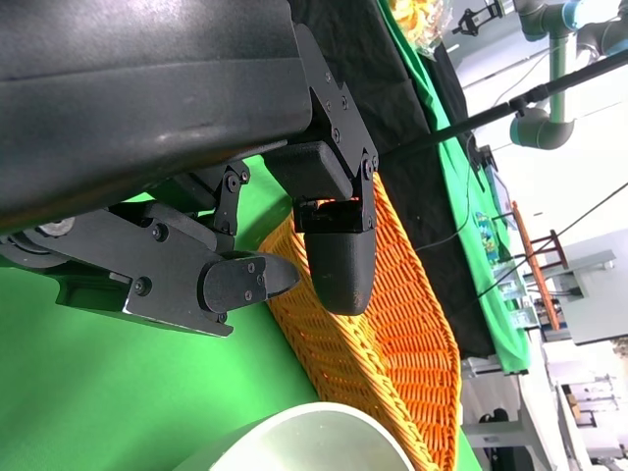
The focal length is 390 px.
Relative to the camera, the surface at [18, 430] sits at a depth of 6.7 in.
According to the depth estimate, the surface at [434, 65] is 39.6 in from the camera.
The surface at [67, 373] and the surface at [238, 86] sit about 7.6 in from each other.
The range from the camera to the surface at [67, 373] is 7.6 in.
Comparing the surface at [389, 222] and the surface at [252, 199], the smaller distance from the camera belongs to the surface at [252, 199].
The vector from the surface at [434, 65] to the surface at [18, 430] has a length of 42.6 in.
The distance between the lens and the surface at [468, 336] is 40.1 in.
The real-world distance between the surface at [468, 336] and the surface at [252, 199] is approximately 33.7 in.
